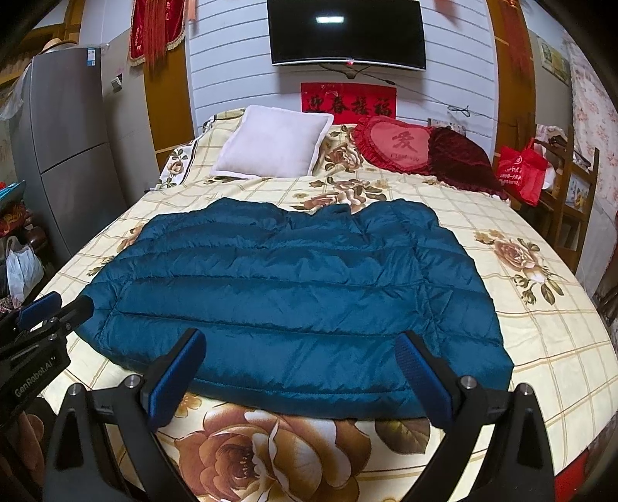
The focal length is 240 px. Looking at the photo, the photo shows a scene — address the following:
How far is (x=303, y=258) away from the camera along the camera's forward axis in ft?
0.833

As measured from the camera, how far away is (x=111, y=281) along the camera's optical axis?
0.267 meters

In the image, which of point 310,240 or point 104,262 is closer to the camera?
point 310,240

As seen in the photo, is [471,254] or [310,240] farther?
[471,254]

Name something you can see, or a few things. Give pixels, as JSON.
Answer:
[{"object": "floral checked sheet", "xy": [541, 348]}]

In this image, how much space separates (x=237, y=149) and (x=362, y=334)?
0.856m

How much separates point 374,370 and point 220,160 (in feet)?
2.973

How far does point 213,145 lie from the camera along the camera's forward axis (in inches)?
36.22

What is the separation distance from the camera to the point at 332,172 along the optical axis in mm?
917

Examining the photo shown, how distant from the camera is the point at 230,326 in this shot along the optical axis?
0.205 m

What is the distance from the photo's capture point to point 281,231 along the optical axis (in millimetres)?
319

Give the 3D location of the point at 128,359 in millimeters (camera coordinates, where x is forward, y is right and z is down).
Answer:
(199, -191, 107)

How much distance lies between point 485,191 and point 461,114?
1.591 feet

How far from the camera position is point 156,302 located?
23.3cm

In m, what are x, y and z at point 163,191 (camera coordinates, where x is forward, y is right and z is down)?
(0.753, -0.505, -0.272)

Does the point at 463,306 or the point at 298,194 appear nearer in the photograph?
the point at 463,306

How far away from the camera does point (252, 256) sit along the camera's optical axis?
259 millimetres

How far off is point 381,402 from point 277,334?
0.108m
